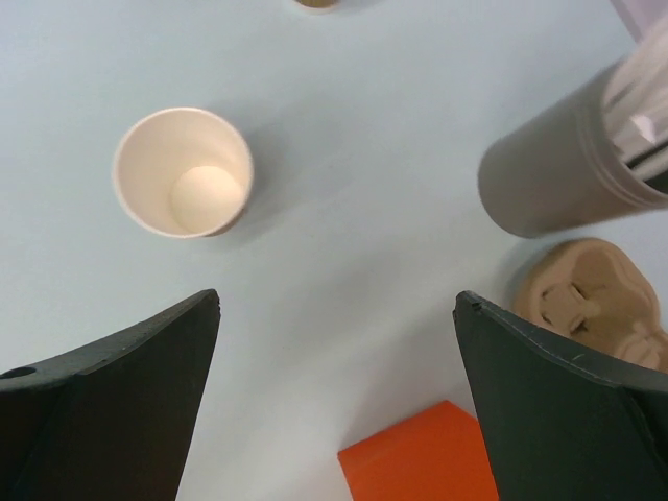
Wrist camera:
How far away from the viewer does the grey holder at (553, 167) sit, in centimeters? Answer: I'd estimate 29.1 centimeters.
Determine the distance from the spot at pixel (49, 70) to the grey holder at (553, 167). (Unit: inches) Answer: About 16.4 inches, straight-line.
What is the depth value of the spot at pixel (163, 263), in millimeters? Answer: 343 millimeters from the camera.
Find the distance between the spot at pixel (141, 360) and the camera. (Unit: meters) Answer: It's 0.092 meters away.
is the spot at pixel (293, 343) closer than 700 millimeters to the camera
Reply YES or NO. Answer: YES.
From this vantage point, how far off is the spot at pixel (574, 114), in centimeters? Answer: It's about 26.6 centimeters away.
